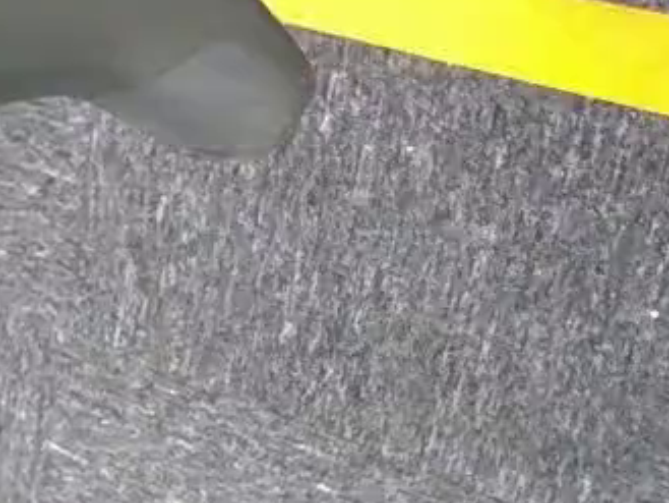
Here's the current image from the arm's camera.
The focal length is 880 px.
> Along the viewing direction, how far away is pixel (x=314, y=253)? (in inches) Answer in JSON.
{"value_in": 28.0}
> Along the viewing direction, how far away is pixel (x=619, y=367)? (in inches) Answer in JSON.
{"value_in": 24.8}
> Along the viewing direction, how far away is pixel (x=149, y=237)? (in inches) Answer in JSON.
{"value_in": 30.5}
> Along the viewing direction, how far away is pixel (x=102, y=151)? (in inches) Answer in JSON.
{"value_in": 30.6}
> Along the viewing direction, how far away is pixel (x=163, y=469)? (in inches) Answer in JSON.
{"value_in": 32.0}
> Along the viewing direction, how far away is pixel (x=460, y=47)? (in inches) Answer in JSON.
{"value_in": 25.2}
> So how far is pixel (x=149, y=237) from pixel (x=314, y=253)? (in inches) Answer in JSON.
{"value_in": 6.2}
